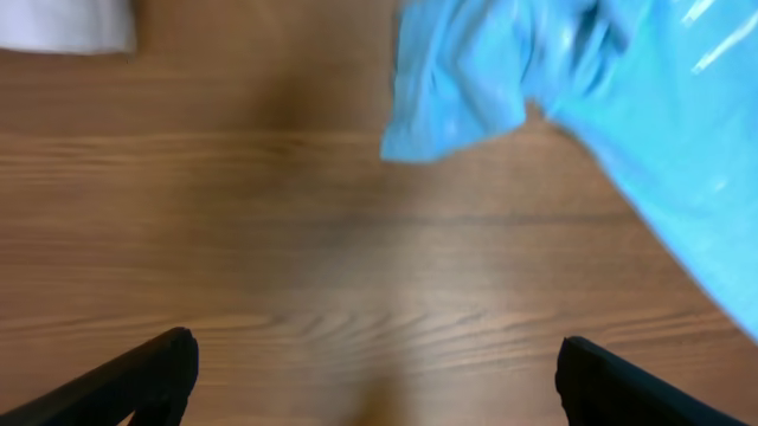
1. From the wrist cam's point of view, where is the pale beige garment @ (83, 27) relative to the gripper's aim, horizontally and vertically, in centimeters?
Left by 16.2 cm / up by 7.2 cm.
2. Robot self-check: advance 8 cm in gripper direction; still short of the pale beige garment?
Yep.
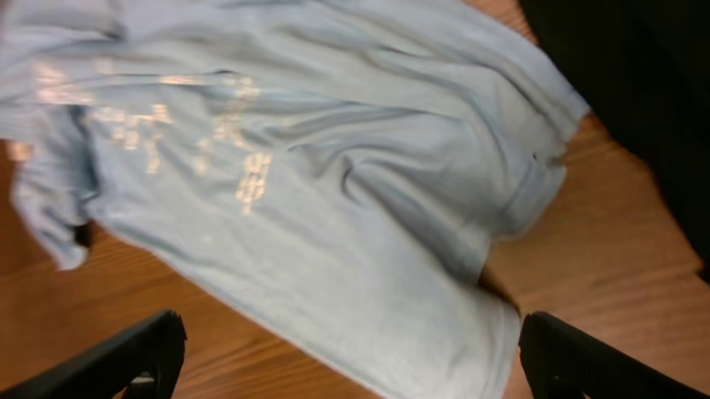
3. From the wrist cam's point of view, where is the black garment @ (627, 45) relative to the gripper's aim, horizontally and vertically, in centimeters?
Right by 15.7 cm / up by 6.6 cm.
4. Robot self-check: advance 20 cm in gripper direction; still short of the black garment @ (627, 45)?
Nope.
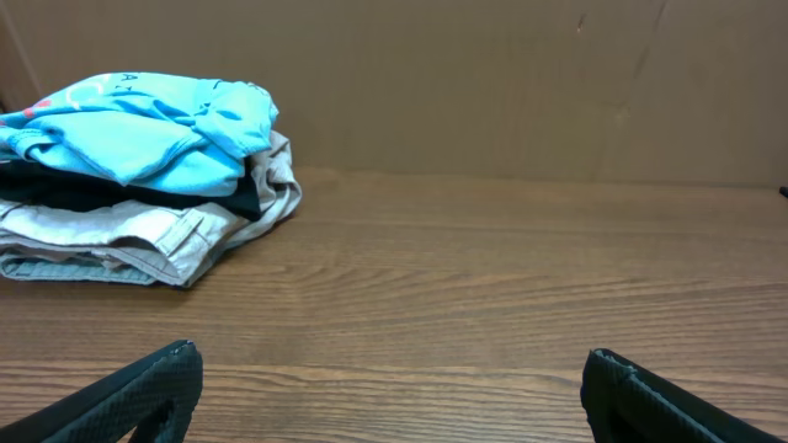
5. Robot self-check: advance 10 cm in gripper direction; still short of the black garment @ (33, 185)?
Yep.
